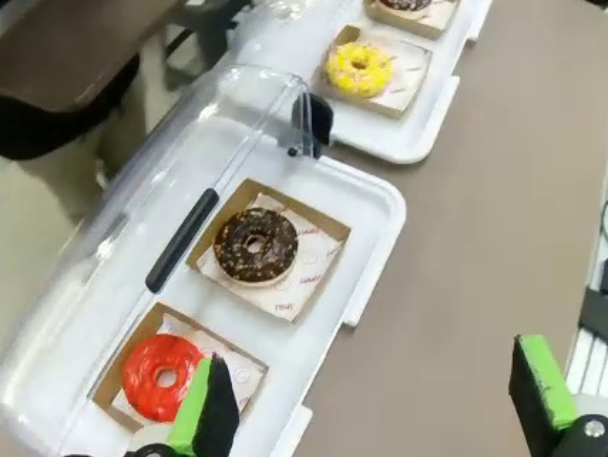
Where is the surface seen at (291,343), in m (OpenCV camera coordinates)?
(-0.014, 0.124, 0.544)

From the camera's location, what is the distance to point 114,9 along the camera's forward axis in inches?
22.54

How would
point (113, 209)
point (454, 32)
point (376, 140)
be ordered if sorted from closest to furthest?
point (113, 209), point (376, 140), point (454, 32)

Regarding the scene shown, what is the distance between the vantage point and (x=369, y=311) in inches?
22.36

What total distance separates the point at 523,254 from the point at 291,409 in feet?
1.100

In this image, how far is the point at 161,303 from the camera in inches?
21.00

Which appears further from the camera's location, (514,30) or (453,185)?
(514,30)

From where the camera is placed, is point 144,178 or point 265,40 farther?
point 265,40

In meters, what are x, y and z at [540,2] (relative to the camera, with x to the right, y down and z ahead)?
(0.441, -0.421, 0.828)

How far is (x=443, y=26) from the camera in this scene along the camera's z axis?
770 mm

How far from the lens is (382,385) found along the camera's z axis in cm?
52.9

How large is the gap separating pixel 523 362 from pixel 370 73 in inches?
24.65

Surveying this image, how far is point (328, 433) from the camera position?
1.655 feet

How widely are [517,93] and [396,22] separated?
219 mm

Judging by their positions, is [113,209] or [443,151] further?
[443,151]

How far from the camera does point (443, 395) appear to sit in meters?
0.522

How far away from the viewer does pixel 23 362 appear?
38.2 centimetres

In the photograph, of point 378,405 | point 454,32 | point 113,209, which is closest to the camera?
point 113,209

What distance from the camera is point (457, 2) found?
0.794 m

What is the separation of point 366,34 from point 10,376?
0.652 meters

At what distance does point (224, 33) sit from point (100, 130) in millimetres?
785

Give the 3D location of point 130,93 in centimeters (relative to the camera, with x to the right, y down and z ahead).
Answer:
(-37.3, -28.5, 103.1)

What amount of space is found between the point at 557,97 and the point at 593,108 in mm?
64
